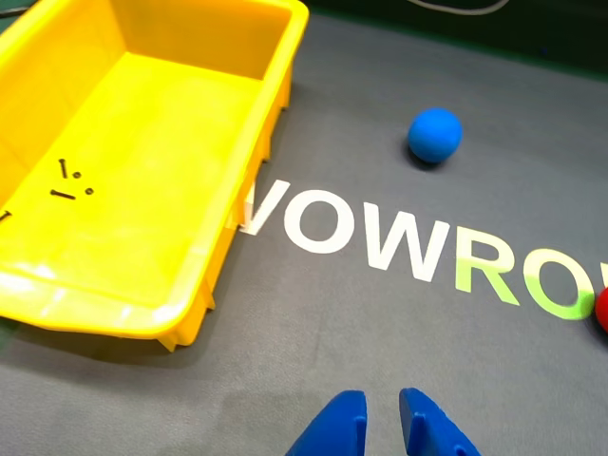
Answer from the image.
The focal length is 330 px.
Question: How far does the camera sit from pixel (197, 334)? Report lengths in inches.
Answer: 6.2 in

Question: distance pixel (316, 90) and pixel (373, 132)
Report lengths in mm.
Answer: 56 mm

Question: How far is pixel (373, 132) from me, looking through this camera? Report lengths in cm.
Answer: 22.7 cm

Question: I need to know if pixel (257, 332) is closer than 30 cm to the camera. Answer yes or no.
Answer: Yes

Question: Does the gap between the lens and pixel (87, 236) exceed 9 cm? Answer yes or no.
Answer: Yes

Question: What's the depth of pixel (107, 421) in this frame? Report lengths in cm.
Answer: 13.7 cm

